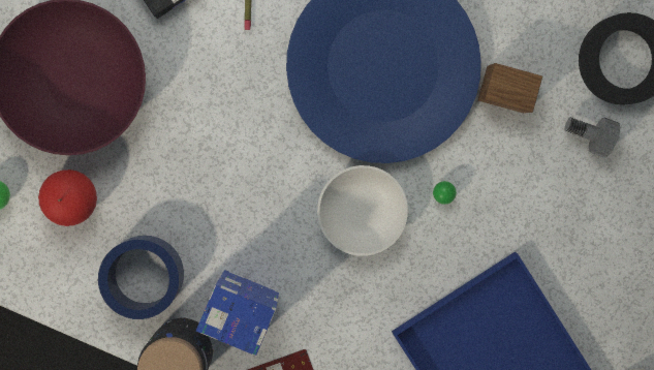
I'd like the distance from the camera to the spot at pixel (328, 68). [cm] No need to be exact. Leave out the unit. Answer: 121
How far is the box at (239, 312) from me, looking through this camera, in cm? No need to be exact. Leave out the unit. Answer: 111
Need depth of the spot at pixel (566, 25) from the camera. [cm] No need to be exact. Leave out the unit. Answer: 122
How far from the camera would you say the spot at pixel (87, 198) is, in cm? No need to be exact. Leave out the unit. Answer: 117
Say the depth of the bolt at (596, 134). [cm] No need to be exact. Leave out the unit. Answer: 119
Estimate the camera's range to the spot at pixel (145, 238). [cm] No need to be exact. Leave out the unit. Answer: 119
